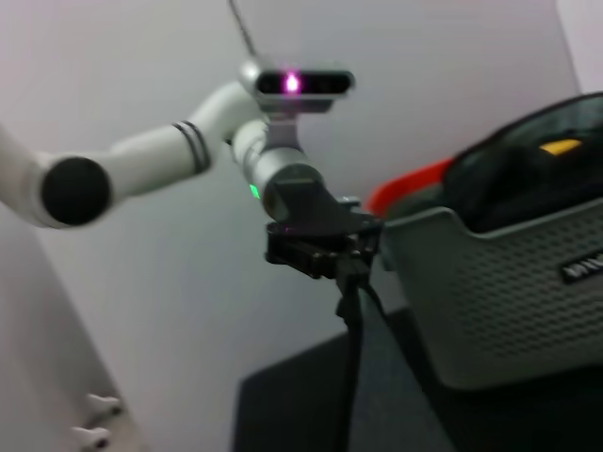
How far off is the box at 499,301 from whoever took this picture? 20.3 inches
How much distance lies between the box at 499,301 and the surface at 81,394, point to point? 96.6 inches
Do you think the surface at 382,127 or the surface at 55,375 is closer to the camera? The surface at 382,127
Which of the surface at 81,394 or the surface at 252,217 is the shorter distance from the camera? The surface at 252,217
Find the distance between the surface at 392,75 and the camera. 31.0 inches
